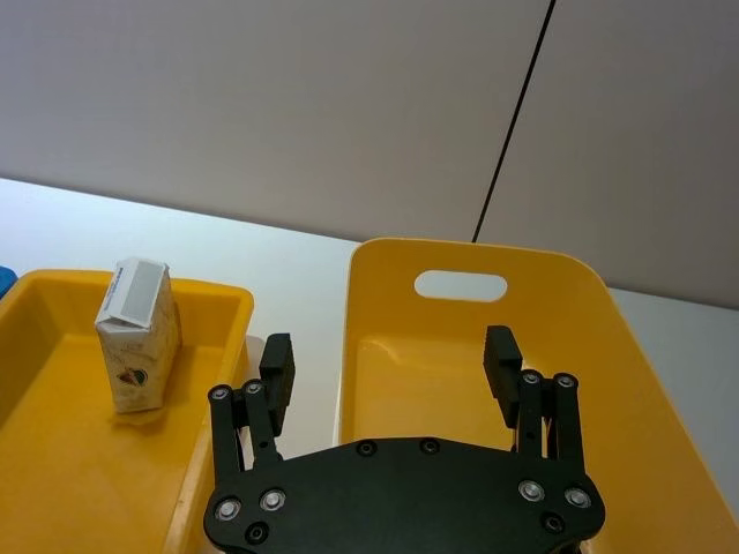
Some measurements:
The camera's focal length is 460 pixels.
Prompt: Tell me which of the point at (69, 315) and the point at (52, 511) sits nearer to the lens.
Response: The point at (52, 511).

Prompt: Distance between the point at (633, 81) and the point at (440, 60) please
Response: 17.3 cm.

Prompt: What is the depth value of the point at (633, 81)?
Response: 40.1 cm.

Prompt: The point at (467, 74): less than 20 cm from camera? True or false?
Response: False.

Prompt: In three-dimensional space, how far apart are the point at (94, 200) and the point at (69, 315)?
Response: 21.1 cm.

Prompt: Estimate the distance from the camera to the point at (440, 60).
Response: 40.8 cm.

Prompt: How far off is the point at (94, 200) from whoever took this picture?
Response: 52.6 cm.

